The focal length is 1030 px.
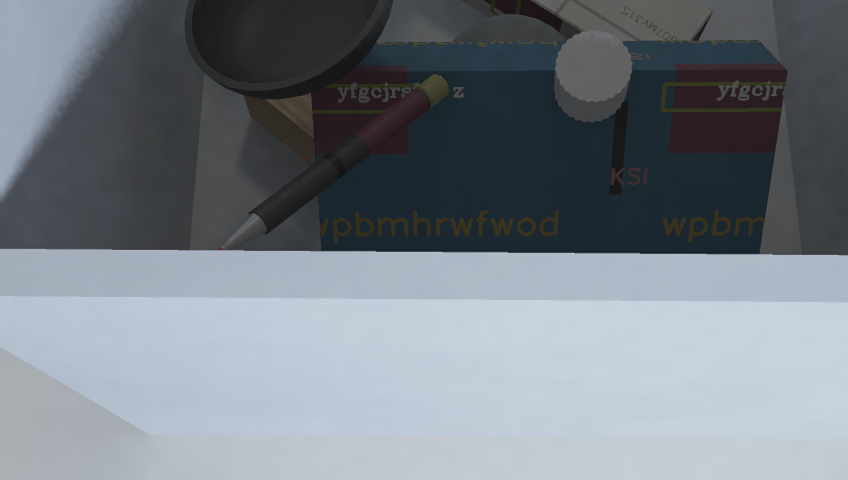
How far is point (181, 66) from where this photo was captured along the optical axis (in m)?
0.449

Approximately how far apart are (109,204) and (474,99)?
136 mm

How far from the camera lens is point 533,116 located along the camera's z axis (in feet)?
1.270

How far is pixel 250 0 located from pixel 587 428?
0.216m

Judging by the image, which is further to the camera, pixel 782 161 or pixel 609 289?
pixel 782 161

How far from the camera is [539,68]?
0.381 metres

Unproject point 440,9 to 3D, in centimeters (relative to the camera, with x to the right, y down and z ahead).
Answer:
(0.8, -11.3, 50.8)

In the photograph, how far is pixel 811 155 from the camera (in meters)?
0.458

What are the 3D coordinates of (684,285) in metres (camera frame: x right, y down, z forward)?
(0.060, 0.010, 0.237)

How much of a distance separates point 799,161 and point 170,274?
13.07 inches

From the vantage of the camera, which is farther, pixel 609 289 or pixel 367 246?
pixel 367 246

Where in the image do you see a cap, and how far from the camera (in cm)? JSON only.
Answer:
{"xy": [592, 75], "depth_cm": 35.4}

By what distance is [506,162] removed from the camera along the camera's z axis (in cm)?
39.6

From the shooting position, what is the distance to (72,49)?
308 millimetres

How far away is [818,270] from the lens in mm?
239

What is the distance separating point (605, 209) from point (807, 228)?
0.382 ft

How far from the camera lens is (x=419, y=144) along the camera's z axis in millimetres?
393

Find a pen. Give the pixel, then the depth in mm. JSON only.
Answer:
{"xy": [337, 162], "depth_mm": 348}

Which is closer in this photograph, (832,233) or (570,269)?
(570,269)
